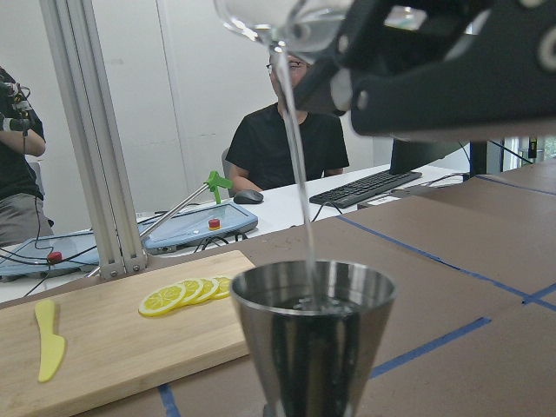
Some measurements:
depth from camera for the keyboard
The camera is 132.2 cm from the keyboard.
whether the spot at x=16, y=217 is farther from the viewer than the spot at x=389, y=285
yes
